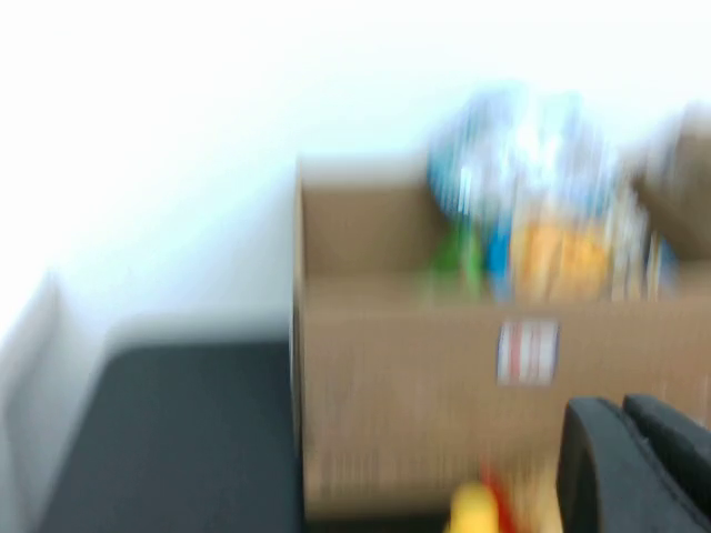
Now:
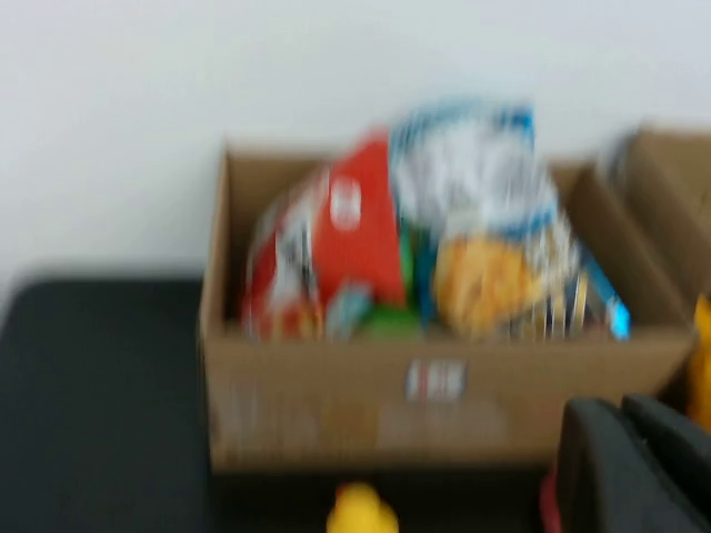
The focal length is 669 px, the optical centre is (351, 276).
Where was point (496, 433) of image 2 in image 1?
hidden
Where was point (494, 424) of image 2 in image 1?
hidden
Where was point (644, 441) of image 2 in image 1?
on the gripper
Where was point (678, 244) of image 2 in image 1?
out of view
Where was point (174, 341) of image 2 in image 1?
[258, 390]
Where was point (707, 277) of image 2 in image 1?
out of view
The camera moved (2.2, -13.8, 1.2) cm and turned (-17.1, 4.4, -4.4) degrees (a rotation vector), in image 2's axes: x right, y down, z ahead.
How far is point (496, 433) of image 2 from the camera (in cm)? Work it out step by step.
In image 1: hidden, so can't triangulate
Estimated depth ≈ 47.7 cm
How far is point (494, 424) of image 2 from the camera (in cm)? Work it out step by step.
In image 1: hidden, so can't triangulate
Estimated depth ≈ 46.7 cm
